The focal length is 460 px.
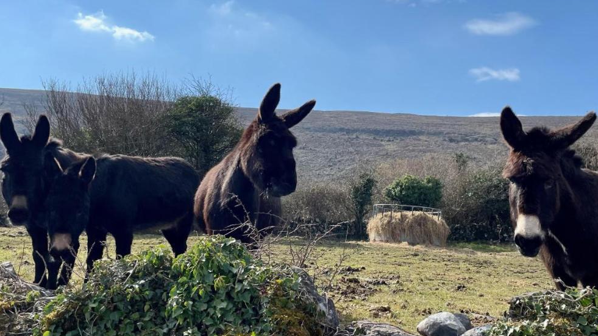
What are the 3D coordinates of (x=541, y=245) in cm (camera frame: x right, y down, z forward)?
(231, 73, 432)

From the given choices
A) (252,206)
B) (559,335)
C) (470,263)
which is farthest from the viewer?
(470,263)

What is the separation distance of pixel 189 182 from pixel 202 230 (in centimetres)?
156

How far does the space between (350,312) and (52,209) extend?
3605mm

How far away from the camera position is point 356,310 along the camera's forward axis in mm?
5737

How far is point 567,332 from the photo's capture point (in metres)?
3.53

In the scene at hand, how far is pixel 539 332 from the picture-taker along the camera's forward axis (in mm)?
3556

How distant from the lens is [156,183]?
7.52m

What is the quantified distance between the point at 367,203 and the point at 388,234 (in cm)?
381

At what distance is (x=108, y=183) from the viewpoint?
664 cm

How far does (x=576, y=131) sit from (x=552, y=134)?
0.22 meters

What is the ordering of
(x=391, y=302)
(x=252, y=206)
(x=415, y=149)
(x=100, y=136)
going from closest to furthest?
(x=252, y=206) < (x=391, y=302) < (x=100, y=136) < (x=415, y=149)

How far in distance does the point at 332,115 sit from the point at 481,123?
78.9ft

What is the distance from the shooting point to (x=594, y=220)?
449 centimetres

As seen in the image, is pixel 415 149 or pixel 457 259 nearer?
pixel 457 259

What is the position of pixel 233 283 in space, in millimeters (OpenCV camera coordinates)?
(-520, 927, 3780)

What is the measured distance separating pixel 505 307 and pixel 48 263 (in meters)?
6.31

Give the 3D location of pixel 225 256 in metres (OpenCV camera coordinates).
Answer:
(-0.61, 0.74, 3.92)

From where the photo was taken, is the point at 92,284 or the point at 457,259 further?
the point at 457,259

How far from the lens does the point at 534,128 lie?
14.5 ft

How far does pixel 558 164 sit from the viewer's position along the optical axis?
4.42m

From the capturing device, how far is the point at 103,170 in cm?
665

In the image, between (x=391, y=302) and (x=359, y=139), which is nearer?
(x=391, y=302)
